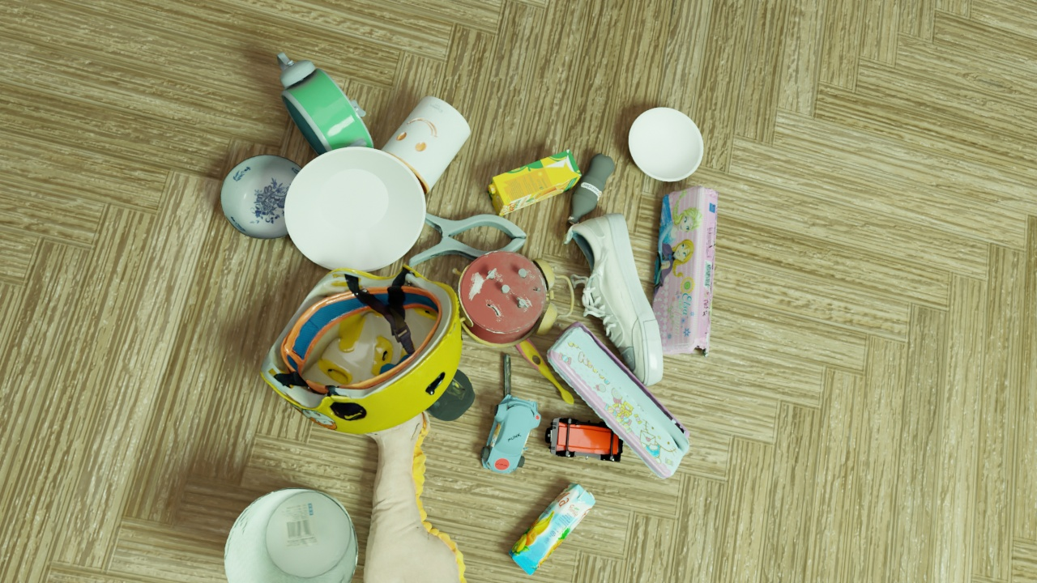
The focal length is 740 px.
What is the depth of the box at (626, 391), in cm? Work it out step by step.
Edge pixels: (559, 337), (680, 462)
True size ≈ 22.2 cm
Size in the image = √((680 − 559)² + (462 − 337)²) = 174 px
Distance = focal length × true size / size in the image = 740 × 22.2 / 174 = 94.4 cm
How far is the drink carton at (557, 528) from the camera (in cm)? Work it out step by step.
Edge pixels: (585, 489), (518, 565)
True size ≈ 12.9 cm
Size in the image = √((585 − 518)² + (565 − 489)²) = 101 px
Distance = focal length × true size / size in the image = 740 × 12.9 / 101 = 94.5 cm
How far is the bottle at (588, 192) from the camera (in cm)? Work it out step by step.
Edge pixels: (606, 155), (572, 224)
True size ≈ 10.7 cm
Size in the image = √((606 − 572)² + (224 − 155)²) = 77 px
Distance = focal length × true size / size in the image = 740 × 10.7 / 77 = 102.8 cm
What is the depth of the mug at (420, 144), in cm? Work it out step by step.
Edge pixels: (455, 108), (407, 166)
True size ≈ 10.1 cm
Size in the image = √((455 − 407)² + (166 − 108)²) = 75 px
Distance = focal length × true size / size in the image = 740 × 10.1 / 75 = 99.7 cm
